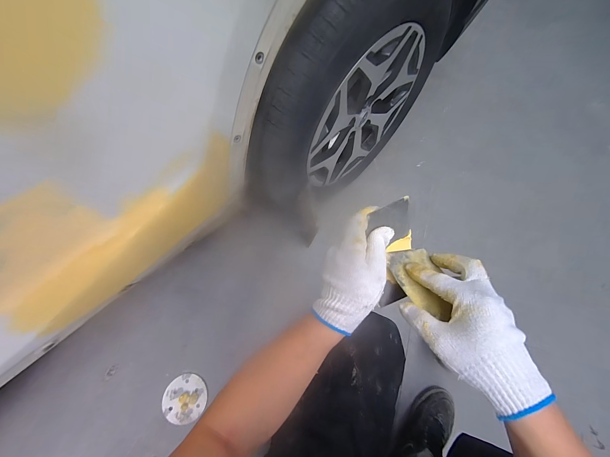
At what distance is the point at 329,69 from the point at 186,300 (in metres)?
0.777

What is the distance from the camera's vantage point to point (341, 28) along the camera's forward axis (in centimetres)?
43.9

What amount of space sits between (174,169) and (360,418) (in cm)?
52.1

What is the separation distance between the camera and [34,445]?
0.702 m

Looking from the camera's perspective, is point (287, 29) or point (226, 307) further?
point (226, 307)

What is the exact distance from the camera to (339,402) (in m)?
0.476

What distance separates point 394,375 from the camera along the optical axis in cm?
57.9

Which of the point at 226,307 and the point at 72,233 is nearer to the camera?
the point at 72,233

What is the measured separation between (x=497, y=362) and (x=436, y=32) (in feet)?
2.672

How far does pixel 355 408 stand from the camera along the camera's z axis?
1.557 ft

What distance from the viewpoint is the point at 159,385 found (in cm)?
77.6

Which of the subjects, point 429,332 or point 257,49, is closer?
point 429,332

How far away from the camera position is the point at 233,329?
82.5 centimetres

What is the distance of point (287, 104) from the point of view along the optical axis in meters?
0.497

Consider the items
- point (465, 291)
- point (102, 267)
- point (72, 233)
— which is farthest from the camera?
point (102, 267)

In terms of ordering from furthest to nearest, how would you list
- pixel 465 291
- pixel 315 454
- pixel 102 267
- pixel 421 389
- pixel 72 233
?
pixel 421 389 > pixel 315 454 > pixel 102 267 > pixel 72 233 > pixel 465 291

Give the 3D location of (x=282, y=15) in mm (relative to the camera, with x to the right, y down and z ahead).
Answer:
(-27, -258, 312)

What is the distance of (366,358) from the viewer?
0.545 metres

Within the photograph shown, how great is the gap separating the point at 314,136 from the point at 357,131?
0.257 m

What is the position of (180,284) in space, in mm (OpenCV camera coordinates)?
(-408, 182, 846)

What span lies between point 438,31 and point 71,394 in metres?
1.440

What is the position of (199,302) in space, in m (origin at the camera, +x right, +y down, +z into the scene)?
(-0.345, 0.244, 0.848)

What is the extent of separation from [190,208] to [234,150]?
125mm
